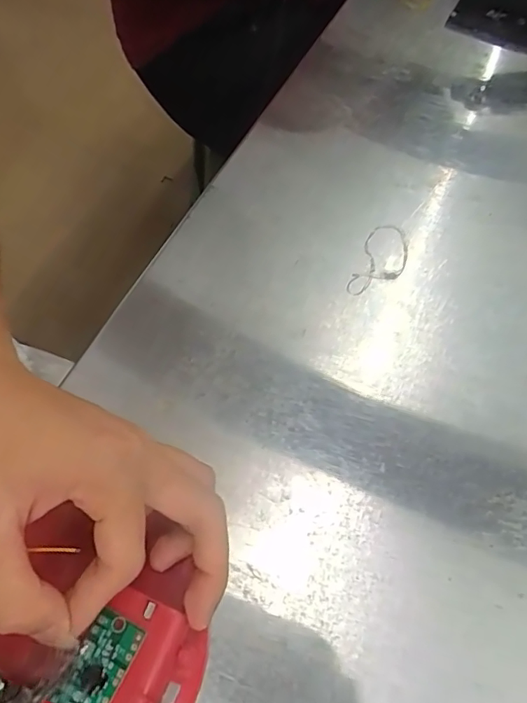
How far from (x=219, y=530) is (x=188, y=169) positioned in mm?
1224

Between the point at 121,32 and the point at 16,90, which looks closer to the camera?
the point at 121,32

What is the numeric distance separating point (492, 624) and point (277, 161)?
1.951ft

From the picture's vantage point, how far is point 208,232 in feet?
1.119

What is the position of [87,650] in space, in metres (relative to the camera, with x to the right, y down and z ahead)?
(-0.071, 0.120, 0.207)

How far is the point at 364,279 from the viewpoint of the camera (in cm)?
32.2

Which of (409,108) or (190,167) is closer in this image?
(409,108)

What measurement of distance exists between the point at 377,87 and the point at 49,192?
1.521 m

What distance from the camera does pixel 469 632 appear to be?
0.624m

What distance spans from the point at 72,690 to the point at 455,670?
1.857 feet

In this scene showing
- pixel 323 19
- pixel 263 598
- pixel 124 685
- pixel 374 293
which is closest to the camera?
pixel 124 685

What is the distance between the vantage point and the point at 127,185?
1501 mm

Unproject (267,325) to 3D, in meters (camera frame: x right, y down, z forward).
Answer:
(0.003, -0.019, 0.353)

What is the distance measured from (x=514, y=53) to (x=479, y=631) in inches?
25.30

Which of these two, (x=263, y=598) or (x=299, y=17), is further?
(x=299, y=17)

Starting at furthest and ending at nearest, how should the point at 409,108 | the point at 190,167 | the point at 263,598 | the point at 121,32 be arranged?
the point at 190,167 > the point at 121,32 > the point at 409,108 > the point at 263,598

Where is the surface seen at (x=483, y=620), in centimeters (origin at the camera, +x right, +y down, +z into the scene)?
(26.8, 32.7, 62.5)

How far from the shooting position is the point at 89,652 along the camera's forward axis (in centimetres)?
20.7

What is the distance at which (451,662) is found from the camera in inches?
24.25

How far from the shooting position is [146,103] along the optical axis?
1.356 metres

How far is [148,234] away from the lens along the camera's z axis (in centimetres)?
146.5

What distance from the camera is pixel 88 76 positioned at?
4.750ft
